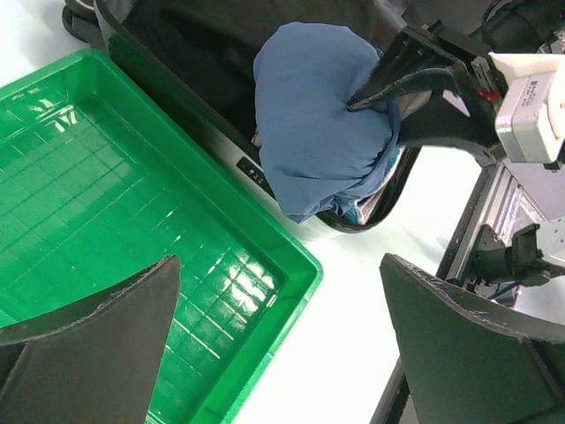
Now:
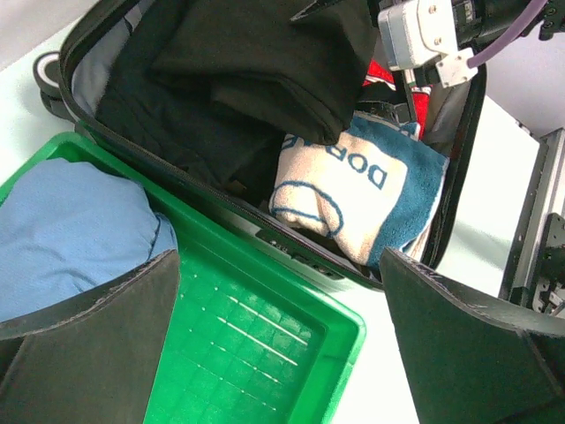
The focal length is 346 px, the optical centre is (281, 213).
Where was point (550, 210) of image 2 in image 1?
[484, 222]
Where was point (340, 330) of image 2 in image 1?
[299, 277]
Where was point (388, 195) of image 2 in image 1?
hidden
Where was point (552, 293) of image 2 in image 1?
[477, 286]
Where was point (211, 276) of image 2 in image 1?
[190, 208]
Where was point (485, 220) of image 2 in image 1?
[431, 219]
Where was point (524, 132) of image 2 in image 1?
[471, 158]
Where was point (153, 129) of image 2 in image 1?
[166, 61]
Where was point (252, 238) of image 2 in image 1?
[236, 173]
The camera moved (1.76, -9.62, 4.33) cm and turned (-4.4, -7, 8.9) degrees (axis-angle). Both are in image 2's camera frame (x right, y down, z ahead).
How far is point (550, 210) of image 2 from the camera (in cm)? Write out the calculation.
In image 1: (484, 222)
Lens distortion: too large to triangulate
Estimated depth ≈ 60.6 cm
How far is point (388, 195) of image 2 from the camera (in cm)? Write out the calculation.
In image 1: hidden, so can't triangulate
Estimated depth ≈ 36.3 cm
